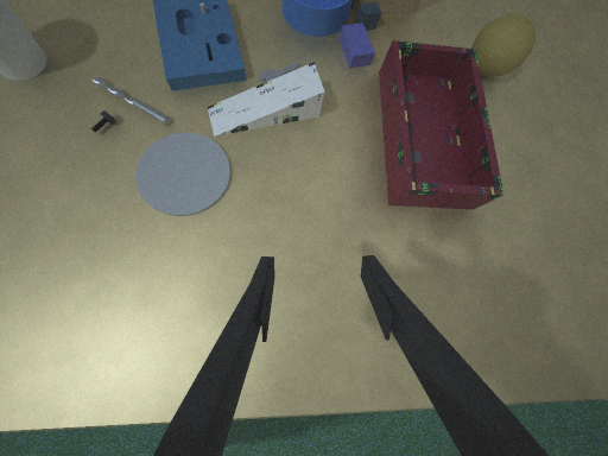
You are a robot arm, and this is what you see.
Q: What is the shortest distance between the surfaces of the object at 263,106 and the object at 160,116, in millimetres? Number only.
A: 43
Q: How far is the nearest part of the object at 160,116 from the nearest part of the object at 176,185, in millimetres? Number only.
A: 14
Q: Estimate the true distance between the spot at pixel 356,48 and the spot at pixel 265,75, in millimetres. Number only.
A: 121
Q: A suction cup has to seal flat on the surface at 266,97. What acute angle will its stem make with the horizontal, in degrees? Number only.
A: 72
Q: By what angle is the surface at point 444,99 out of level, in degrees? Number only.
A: 0
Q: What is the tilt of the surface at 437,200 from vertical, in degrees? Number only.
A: 0
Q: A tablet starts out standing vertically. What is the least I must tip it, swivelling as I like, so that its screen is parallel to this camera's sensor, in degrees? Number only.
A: 74
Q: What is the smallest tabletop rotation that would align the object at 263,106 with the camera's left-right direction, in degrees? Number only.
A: 16
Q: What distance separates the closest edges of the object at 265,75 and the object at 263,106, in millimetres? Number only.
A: 12
